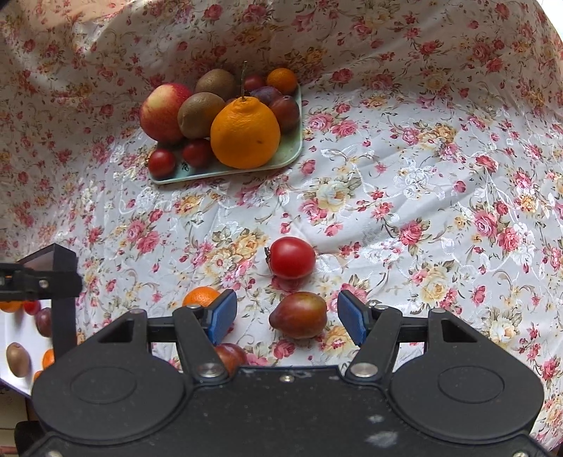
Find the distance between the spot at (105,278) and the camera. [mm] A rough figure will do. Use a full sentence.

The distance between the lens and the spot at (105,278) is 247 mm.

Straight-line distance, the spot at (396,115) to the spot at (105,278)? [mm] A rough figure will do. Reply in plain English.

Straight-line distance, the spot at (396,115) to the spot at (105,278): 386 mm.

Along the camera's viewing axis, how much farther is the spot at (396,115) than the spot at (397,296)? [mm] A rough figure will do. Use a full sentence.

The spot at (396,115) is more remote from the camera than the spot at (397,296) by 71 mm.

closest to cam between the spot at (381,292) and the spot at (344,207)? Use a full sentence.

Measured from the camera, the closer of the spot at (381,292) and the spot at (344,207) is the spot at (381,292).

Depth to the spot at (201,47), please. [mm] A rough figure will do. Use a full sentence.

From where the picture was taken, the spot at (201,47) is about 258 mm away.

